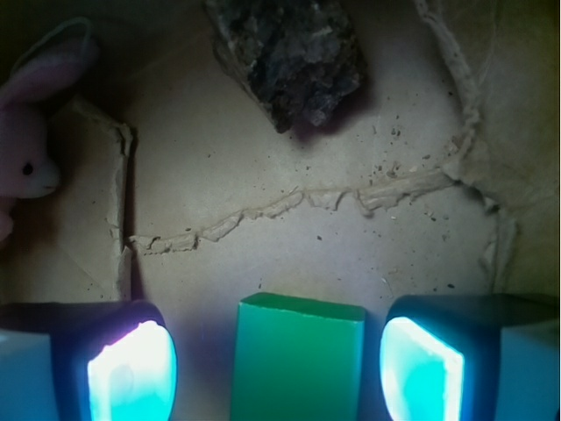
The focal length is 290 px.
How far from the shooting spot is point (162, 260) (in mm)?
89

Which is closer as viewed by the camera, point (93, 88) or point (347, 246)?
point (347, 246)

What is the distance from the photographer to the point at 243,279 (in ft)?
0.259

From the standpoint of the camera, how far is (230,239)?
0.081 m

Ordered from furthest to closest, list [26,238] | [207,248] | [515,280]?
[26,238] → [207,248] → [515,280]

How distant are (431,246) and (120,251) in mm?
90

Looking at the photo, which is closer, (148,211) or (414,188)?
(414,188)

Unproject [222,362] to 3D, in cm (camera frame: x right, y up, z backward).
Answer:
(-1.2, -4.1, -7.9)

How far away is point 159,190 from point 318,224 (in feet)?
0.169

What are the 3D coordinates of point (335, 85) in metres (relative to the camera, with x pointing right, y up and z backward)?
(0.015, 0.028, -0.061)

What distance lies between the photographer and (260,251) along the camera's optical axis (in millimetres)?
78

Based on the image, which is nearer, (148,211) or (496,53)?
(496,53)

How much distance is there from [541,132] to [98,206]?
12.8cm

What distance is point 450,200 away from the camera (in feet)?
0.205

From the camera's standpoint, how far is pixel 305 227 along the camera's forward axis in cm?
7.4

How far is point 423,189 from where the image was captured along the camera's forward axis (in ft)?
0.211

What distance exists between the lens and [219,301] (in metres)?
0.081

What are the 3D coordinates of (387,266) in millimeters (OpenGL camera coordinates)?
(28, -12, -66)

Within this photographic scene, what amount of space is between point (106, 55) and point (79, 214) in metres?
0.060

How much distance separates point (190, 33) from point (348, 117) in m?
0.060

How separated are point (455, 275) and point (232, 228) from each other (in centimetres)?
5.5

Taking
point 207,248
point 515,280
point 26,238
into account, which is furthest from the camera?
point 26,238

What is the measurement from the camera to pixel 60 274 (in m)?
0.106
